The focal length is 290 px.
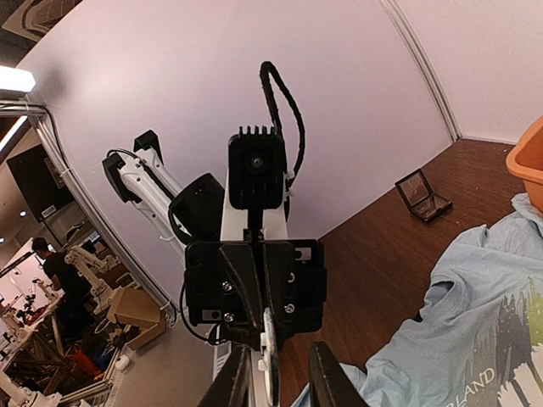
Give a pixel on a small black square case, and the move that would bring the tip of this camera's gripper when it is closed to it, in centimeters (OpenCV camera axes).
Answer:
[424,195], offset (32.9, -6.7, 49.2)

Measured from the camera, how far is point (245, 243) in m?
0.18

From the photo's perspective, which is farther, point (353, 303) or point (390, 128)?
point (390, 128)

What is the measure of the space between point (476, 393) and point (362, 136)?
647mm

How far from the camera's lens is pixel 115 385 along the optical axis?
0.58m

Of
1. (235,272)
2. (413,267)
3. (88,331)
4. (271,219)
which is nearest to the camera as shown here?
(235,272)

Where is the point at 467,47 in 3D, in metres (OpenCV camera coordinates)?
(0.468, -0.377, 0.527)

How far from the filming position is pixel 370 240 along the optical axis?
23.15 inches

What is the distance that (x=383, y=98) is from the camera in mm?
721

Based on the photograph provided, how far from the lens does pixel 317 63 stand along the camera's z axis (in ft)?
2.22

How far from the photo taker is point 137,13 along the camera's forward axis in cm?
57.5

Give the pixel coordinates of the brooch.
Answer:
(270, 352)

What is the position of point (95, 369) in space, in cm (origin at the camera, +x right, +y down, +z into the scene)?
(-197.0, 183.6, 234.4)

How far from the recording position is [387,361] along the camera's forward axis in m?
0.28

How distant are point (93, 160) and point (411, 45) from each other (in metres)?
0.94

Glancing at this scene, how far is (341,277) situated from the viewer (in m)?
0.54

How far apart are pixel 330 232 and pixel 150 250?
0.49 meters

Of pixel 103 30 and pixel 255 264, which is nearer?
pixel 255 264

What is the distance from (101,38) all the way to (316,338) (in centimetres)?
84.9
